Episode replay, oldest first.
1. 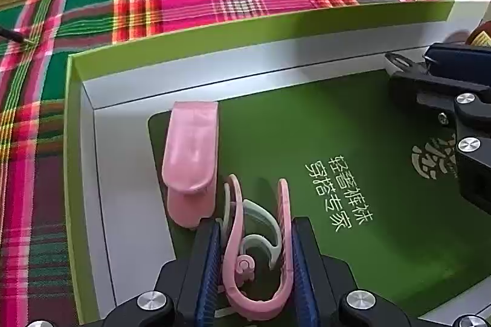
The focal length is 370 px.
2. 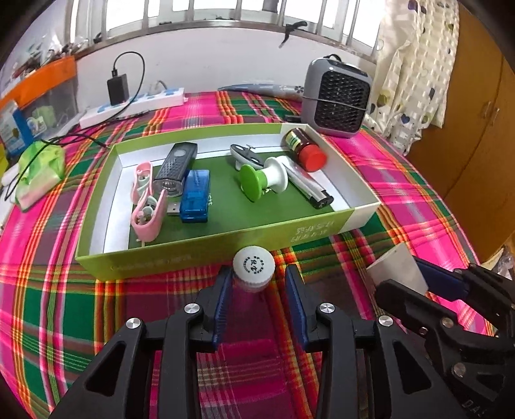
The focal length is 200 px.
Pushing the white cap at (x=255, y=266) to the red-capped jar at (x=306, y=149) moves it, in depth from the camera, farther
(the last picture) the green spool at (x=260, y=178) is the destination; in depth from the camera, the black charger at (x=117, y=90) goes closer
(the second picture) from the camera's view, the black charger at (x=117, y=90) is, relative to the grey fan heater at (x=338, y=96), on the left.
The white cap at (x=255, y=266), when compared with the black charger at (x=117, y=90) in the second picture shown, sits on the right.
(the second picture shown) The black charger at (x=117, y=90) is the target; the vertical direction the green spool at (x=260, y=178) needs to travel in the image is up.
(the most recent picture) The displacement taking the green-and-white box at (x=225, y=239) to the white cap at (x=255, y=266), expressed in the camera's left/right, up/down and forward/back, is 17 millimeters to the right, 17 millimeters down and 4 millimeters forward.
